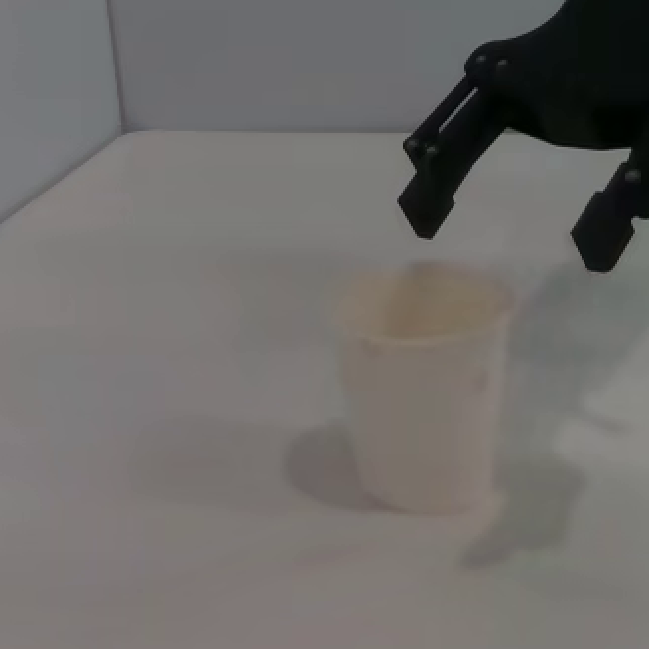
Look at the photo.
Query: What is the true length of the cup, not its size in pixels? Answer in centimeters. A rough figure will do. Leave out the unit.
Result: 10
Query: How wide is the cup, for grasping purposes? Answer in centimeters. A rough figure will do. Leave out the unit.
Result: 6
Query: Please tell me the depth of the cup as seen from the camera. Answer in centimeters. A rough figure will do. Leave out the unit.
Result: 44
